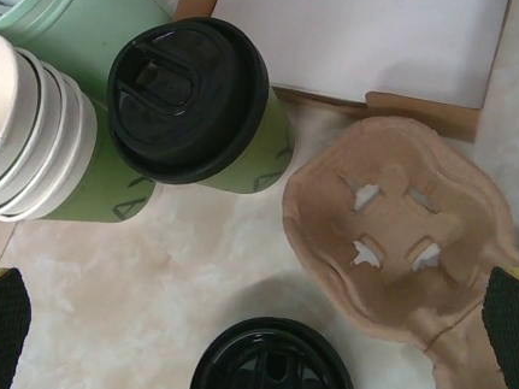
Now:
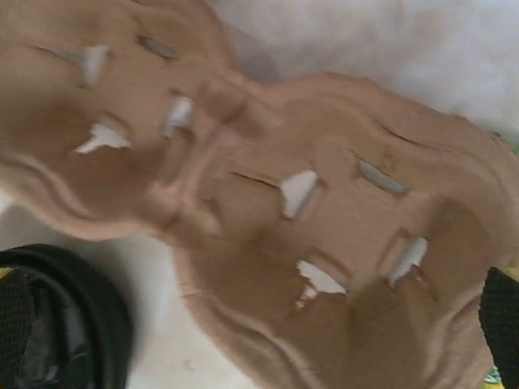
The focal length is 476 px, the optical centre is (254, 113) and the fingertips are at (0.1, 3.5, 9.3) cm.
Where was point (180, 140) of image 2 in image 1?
[441, 280]
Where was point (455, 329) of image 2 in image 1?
out of view
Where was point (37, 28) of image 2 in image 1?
[347, 164]
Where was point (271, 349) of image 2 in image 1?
out of view
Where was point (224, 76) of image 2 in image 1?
[505, 250]
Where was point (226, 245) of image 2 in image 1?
[467, 375]
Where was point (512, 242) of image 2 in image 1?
out of view
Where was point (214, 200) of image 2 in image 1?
[471, 338]
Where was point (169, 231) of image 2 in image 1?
[432, 350]
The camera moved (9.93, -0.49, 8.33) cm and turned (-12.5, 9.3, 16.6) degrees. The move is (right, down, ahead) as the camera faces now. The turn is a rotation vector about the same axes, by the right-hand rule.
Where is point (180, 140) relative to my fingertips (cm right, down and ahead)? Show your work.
In image 1: (441, 280)
Lens distortion: small
Corrected for the turn = (441, 280) rotated by (12.5, -9.3, -16.6) degrees = (373, 122)
Disparity in x = 373 - 180 = 193 px
Pixels from centre = 373 - 254 = 119 px
Depth = (focal length * move right - pixels from centre * move ahead) / disparity = (476 * 9.93 - 119 * 8.33) / 193 = (4726.68 - 991.27) / 193 = 3735.41 / 193 = 19.4 cm
Right of the camera = (x - centre x) * depth / focal length = (180 - 254) * 19.4 / 476 = -3.0 cm
Down from the camera = (y - centre y) * depth / focal length = (140 - 113) * 19.4 / 476 = 1.1 cm
From the fingertips = (right, down, depth) - fingertips = (-3.0, 1.1, 19.4) - (0.1, 3.5, 9.3) = (-3.1, -2.4, 10.1) cm
Would closing now pinch that exact spot? no
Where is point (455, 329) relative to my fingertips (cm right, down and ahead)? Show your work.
In image 1: out of view, so can't triangulate
Estimated depth ≈ 14.4 cm
Right of the camera = (x - centre x) * depth / focal length = (455 - 254) * 14.4 / 476 = 6.1 cm
Down from the camera = (y - centre y) * depth / focal length = (329 - 113) * 14.4 / 476 = 6.5 cm
From the fingertips = (right, down, depth) - fingertips = (6.1, 6.5, 14.4) - (0.1, 3.5, 9.3) = (6.0, 3.0, 5.1) cm
Would closing now pinch that exact spot? no
